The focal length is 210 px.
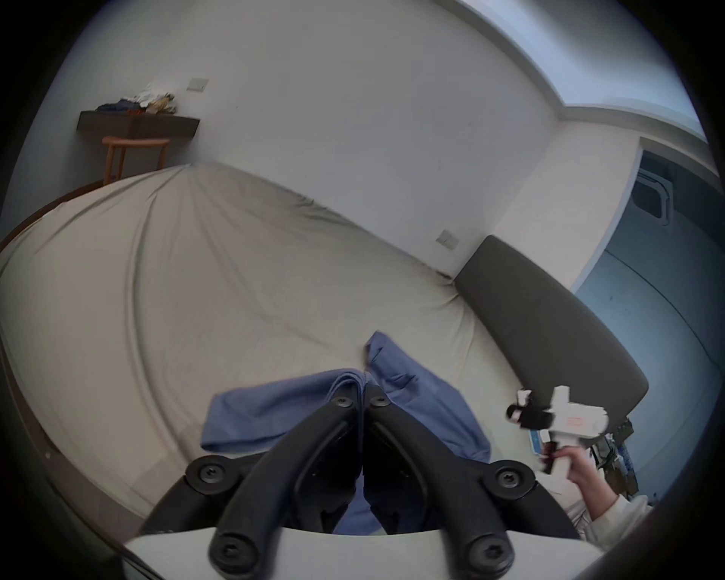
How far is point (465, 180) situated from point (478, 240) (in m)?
0.485

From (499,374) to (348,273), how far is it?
0.782 metres

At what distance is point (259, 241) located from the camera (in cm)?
61.1

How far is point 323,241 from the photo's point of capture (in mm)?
877

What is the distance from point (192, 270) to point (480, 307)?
4.843 feet

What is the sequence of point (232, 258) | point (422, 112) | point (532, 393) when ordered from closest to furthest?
point (232, 258), point (532, 393), point (422, 112)

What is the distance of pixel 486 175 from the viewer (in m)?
1.231

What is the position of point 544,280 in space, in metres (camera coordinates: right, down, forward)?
(0.987, -0.058, 0.900)

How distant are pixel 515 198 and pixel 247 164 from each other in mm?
1963

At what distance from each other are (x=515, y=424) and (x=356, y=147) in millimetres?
1572

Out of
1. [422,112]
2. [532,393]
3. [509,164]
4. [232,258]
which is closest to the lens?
[232,258]

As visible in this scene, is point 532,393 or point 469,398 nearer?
point 469,398

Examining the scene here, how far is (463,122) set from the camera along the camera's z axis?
1.029 meters

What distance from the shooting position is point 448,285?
146.2 cm

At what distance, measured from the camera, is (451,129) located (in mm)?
1064

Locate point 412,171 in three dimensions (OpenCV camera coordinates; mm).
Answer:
(318, -766, 1224)

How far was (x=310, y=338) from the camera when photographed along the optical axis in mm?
432

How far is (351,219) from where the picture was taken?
4.496 feet

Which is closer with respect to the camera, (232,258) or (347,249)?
(232,258)

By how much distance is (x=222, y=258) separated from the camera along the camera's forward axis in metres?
0.458

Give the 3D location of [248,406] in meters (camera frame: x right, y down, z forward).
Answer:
(-0.157, 0.158, 0.242)

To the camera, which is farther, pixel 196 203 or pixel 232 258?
pixel 196 203

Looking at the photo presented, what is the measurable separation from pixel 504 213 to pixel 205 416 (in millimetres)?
1938
